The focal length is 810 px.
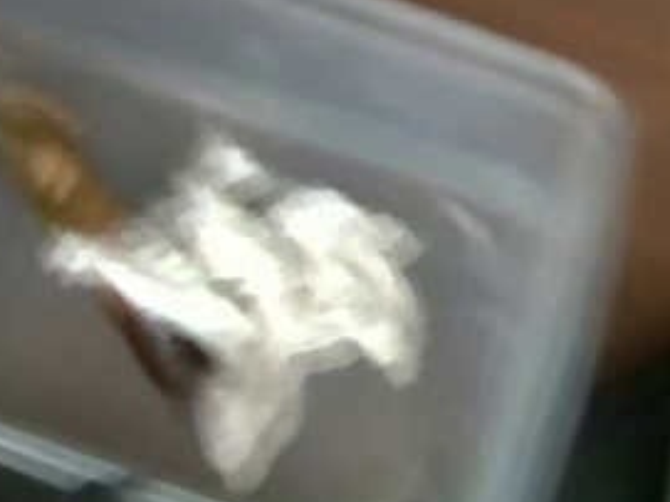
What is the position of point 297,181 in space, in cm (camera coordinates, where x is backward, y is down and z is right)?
(-37.5, -3.2, -1.6)

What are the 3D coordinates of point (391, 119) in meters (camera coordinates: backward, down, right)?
(-0.344, -0.056, 0.025)

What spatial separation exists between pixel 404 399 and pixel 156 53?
0.641 ft

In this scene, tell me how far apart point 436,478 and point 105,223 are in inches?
6.74

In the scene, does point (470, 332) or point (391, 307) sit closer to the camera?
point (391, 307)

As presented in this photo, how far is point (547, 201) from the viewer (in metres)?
0.351

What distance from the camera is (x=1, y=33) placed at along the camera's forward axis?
1.327ft

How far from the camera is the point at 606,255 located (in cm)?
36.3

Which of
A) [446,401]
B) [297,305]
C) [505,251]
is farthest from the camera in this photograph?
[505,251]

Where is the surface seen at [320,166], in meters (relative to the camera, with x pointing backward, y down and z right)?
(-0.378, -0.039, -0.006)

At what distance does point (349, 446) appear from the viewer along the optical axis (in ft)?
1.079

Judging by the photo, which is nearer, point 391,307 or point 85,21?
point 391,307

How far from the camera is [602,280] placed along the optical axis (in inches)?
14.08

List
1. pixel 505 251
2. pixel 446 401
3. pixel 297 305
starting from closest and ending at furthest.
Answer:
pixel 297 305
pixel 446 401
pixel 505 251

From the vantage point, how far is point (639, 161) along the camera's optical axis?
0.383 meters

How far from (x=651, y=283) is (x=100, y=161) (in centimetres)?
26.0

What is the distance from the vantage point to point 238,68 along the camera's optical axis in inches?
14.38

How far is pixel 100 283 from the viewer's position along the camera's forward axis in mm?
329

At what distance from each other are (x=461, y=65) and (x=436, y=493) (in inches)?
6.59

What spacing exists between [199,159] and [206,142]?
0.010 metres

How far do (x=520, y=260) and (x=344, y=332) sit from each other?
9.8 centimetres

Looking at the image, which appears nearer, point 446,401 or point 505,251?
point 446,401

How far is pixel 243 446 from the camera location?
0.318 meters
